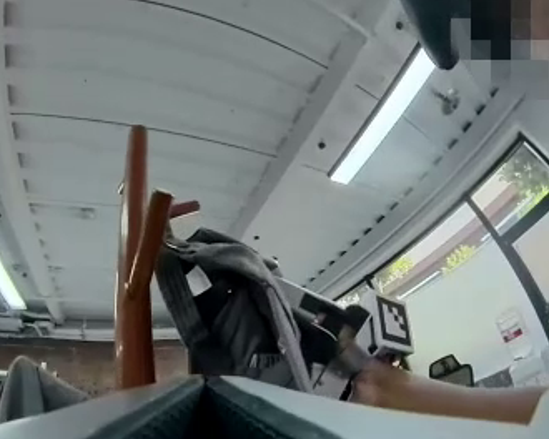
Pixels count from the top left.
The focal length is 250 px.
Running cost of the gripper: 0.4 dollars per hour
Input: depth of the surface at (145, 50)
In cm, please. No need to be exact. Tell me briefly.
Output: Roughly 113 cm.
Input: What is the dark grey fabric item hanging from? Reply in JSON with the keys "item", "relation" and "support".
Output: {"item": "dark grey fabric item", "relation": "hanging from", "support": "reddish-brown wooden stand with pegs"}
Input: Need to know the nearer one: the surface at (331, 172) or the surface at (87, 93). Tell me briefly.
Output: The closer one is the surface at (87, 93).
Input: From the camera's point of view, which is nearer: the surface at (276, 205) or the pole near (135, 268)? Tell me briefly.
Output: Closer: the pole near (135, 268)
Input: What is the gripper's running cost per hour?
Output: 0.4 dollars
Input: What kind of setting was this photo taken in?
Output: Indoors, in a room with large windows
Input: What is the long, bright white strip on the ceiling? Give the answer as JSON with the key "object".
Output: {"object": "ceiling light"}
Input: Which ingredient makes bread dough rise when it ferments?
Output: Yeast
